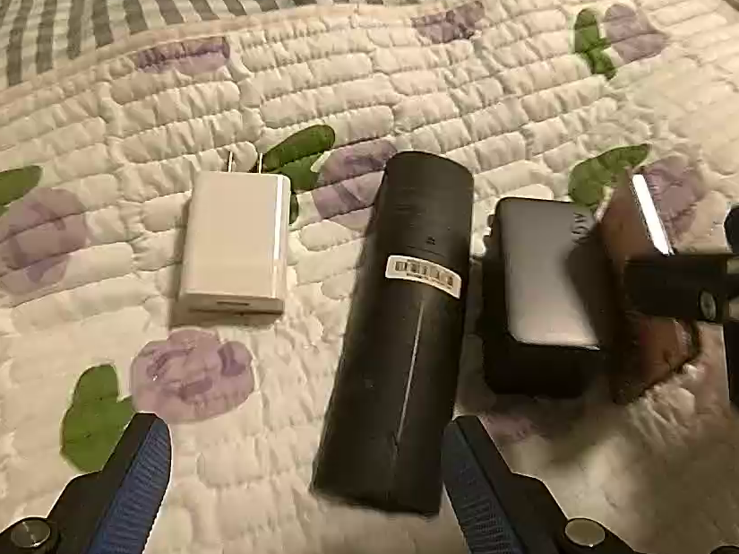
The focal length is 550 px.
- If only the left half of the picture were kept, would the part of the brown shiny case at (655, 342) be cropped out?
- yes
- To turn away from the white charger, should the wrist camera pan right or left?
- right
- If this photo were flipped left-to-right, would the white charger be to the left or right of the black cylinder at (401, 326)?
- right
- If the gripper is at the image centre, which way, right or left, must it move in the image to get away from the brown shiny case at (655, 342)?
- left
